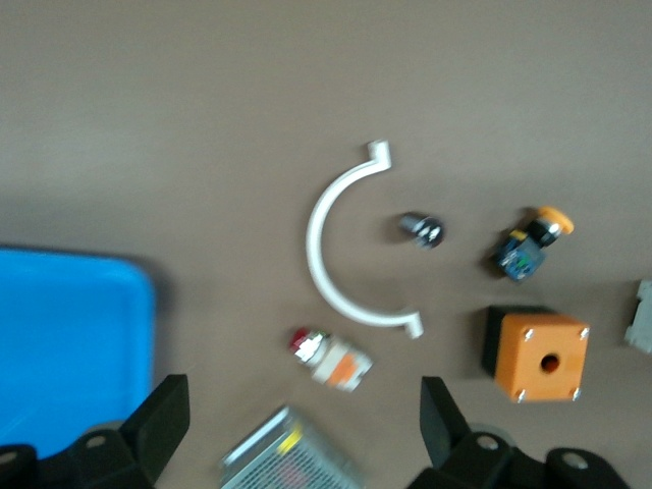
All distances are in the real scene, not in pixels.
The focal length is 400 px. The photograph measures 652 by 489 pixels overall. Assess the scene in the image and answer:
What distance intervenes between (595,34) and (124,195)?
0.483 meters

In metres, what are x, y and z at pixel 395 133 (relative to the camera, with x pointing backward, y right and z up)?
(-0.384, 0.065, 0.112)

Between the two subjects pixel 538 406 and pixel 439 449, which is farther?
pixel 538 406

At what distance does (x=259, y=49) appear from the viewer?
358 mm

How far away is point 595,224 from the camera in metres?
0.424

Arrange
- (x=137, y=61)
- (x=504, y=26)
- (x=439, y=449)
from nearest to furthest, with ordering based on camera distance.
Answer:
(x=439, y=449), (x=137, y=61), (x=504, y=26)

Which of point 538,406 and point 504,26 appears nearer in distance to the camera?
point 504,26

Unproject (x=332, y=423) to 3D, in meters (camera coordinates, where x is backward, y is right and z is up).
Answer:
(-0.434, 0.004, -0.192)

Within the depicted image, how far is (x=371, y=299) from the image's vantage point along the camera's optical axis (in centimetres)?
41.2

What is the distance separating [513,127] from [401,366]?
0.274 meters

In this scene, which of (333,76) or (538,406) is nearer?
(333,76)

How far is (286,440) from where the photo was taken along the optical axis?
1.280 ft

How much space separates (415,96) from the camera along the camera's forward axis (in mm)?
379

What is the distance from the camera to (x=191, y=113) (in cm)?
36.1

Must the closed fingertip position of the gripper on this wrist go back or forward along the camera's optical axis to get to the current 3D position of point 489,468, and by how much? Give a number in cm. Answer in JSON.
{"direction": "back", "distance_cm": 7.0}

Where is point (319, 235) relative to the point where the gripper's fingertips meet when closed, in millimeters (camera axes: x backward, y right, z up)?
(-208, 1, 74)

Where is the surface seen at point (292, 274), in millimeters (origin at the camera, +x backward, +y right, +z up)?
(-399, -37, -26)

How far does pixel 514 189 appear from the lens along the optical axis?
1.335ft

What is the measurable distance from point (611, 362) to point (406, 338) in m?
0.252

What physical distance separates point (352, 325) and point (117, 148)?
0.285 meters

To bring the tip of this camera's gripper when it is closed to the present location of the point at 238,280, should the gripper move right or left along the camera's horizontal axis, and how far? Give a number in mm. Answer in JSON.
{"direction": "left", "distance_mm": 80}

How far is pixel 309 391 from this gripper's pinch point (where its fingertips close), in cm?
27.6

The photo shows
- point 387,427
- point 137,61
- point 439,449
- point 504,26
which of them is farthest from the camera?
point 387,427

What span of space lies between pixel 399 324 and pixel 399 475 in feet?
0.644

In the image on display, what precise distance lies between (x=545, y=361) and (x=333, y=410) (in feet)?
0.733

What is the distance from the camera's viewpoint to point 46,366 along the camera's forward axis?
1.268 ft

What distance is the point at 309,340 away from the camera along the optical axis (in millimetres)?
386
